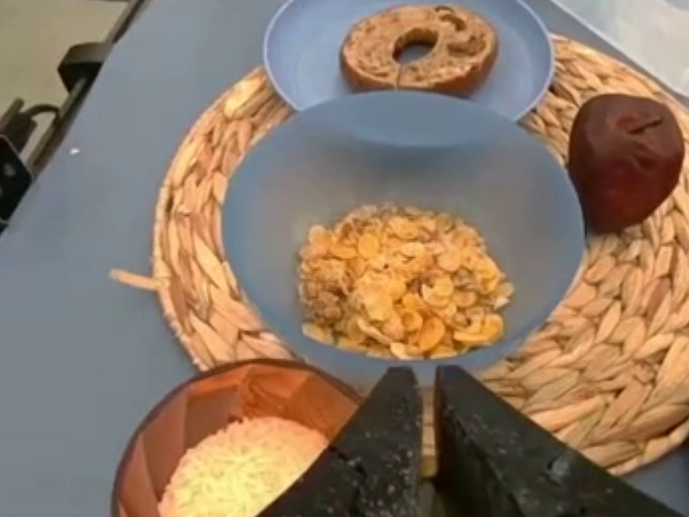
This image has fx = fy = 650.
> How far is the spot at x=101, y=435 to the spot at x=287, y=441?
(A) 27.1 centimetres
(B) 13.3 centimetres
(B) 13.3 centimetres
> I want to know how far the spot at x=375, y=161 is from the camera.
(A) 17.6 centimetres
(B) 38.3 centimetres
(B) 38.3 centimetres
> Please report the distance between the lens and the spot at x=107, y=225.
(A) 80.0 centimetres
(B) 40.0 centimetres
(B) 40.0 centimetres
